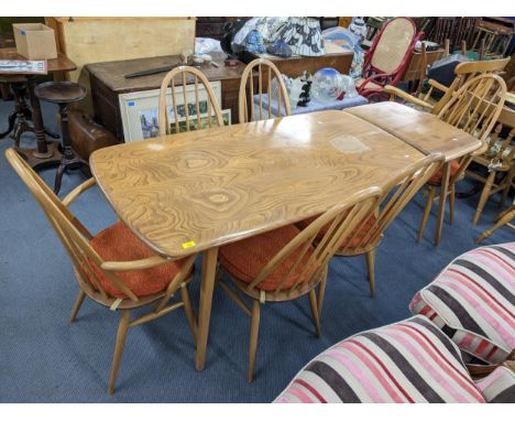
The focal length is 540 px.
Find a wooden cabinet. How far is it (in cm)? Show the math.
Location: (119, 85)
Endpoints: (91, 89), (240, 77)
Apparent size = √((240 − 91)² + (89 − 77)²) = 149 px
Physical size ≈ 95.4 cm
Distance = focal length × physical size / apparent size = 540 × 95.4 / 149 = 345.7 cm
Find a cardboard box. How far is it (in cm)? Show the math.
Location: (34, 41)
Endpoints: (12, 28), (56, 53)
Apparent size = √((56 − 12)² + (53 − 28)²) = 51 px
Physical size ≈ 29.9 cm
Distance = focal length × physical size / apparent size = 540 × 29.9 / 51 = 316.6 cm
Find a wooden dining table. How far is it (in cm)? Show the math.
Location: (242, 182)
Endpoints: (117, 212), (424, 152)
Apparent size = √((424 − 117)² + (212 − 152)²) = 313 px
Physical size ≈ 129.0 cm
Distance = focal length × physical size / apparent size = 540 × 129.0 / 313 = 222.6 cm
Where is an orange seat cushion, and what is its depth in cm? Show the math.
Location: (128, 251)
Endpoints: (94, 237), (165, 288)
Apparent size = √((165 − 94)² + (288 − 237)²) = 87 px
Physical size ≈ 35.9 cm
Distance = focal length × physical size / apparent size = 540 × 35.9 / 87 = 222.8 cm
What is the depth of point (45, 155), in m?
3.549
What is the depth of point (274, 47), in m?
4.022
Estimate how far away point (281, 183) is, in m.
2.205
